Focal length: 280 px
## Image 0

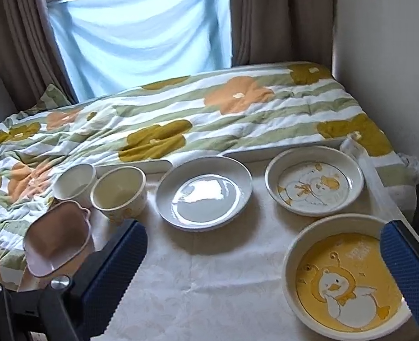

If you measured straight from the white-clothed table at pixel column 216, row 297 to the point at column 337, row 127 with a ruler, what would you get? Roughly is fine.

The white-clothed table at pixel column 216, row 297 and the point at column 337, row 127 sit about 29 inches from each other.

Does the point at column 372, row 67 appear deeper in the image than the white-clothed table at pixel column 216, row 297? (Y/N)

Y

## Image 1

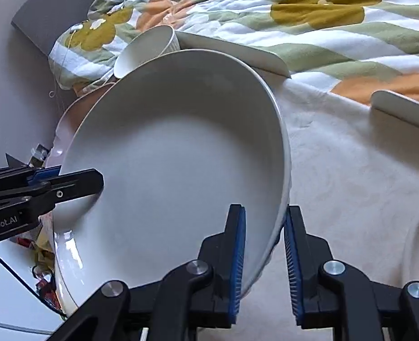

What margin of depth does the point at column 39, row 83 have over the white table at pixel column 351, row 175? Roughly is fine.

Depth-wise, the point at column 39, row 83 exceeds the white table at pixel column 351, row 175 by 38 inches.

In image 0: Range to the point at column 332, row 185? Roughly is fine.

The image puts the point at column 332, row 185 at a depth of 18 inches.

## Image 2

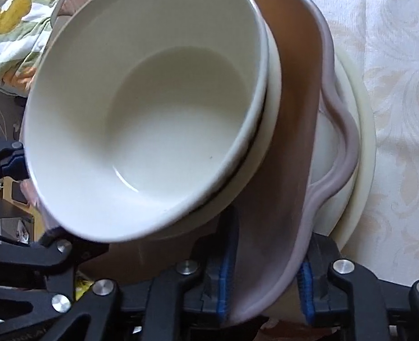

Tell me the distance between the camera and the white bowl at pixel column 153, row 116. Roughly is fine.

As far as I can tell, the white bowl at pixel column 153, row 116 is 5 inches from the camera.

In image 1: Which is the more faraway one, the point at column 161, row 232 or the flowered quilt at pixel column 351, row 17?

Between the point at column 161, row 232 and the flowered quilt at pixel column 351, row 17, the greater distance from the camera belongs to the flowered quilt at pixel column 351, row 17.

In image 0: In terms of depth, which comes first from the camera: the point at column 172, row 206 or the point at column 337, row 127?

From the camera's viewpoint, the closer of the point at column 172, row 206 and the point at column 337, row 127 is the point at column 172, row 206.

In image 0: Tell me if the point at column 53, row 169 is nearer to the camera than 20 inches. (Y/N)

N

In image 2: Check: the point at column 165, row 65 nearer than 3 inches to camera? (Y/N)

N

